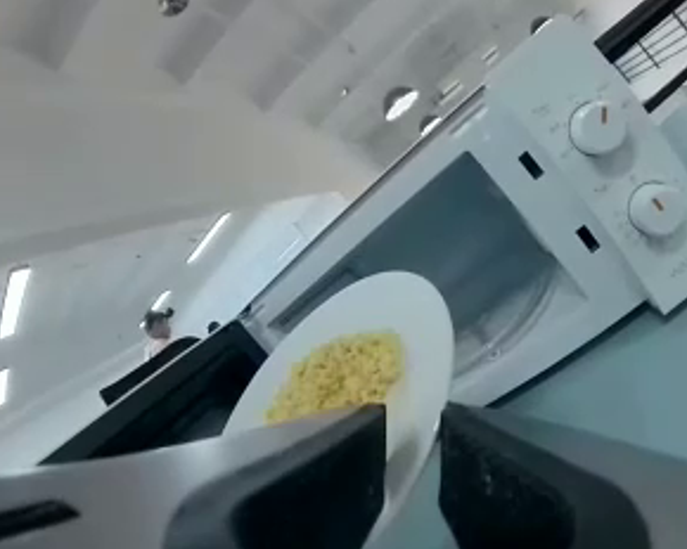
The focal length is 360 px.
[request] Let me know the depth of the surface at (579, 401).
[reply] 0.26 metres
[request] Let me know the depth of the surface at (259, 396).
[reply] 0.20 metres
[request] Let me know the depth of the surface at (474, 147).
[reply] 0.27 metres
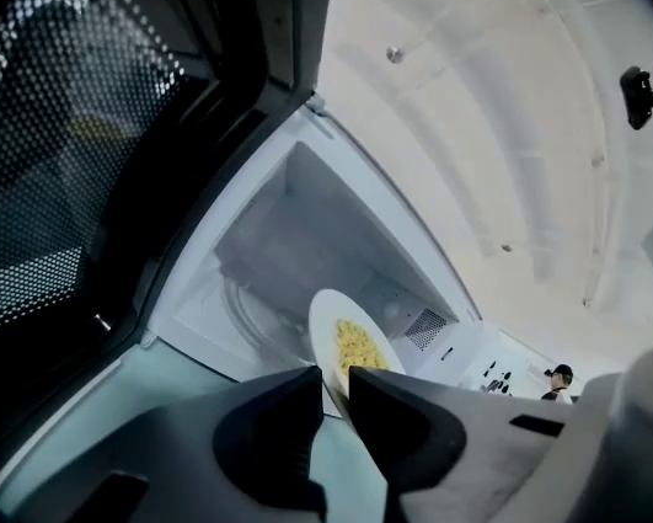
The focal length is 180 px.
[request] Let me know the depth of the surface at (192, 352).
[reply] 0.14 metres
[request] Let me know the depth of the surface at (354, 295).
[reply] 0.47 metres
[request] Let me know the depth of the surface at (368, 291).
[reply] 0.44 metres
